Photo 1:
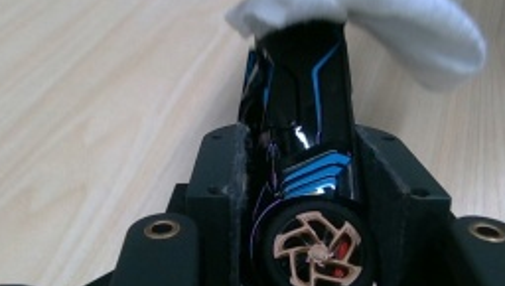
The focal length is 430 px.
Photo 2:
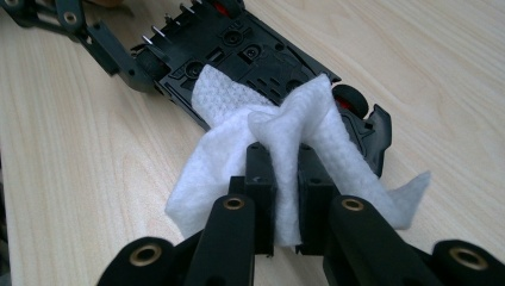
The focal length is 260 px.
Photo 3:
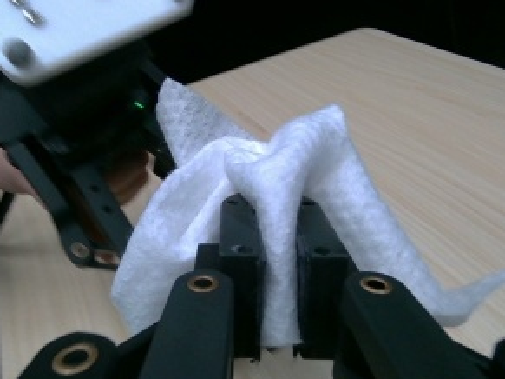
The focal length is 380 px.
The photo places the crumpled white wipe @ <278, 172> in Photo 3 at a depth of 8.8 cm.
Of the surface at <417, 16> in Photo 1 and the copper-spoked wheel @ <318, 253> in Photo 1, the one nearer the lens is the copper-spoked wheel @ <318, 253> in Photo 1.
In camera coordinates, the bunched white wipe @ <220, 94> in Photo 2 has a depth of 10.8 cm.
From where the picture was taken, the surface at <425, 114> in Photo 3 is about 42.7 cm away.
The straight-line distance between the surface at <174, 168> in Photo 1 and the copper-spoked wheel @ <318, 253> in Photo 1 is 11.4 cm.
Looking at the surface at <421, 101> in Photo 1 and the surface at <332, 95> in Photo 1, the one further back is the surface at <421, 101> in Photo 1.
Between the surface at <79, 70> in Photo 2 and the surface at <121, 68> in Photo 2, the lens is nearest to the surface at <121, 68> in Photo 2.
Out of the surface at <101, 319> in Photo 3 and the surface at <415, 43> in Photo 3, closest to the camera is the surface at <101, 319> in Photo 3.
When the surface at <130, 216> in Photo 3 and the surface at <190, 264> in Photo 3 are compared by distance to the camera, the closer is the surface at <190, 264> in Photo 3.
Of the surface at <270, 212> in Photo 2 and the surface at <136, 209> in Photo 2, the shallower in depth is the surface at <270, 212> in Photo 2.
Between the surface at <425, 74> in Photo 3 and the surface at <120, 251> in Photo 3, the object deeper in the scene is the surface at <425, 74> in Photo 3.
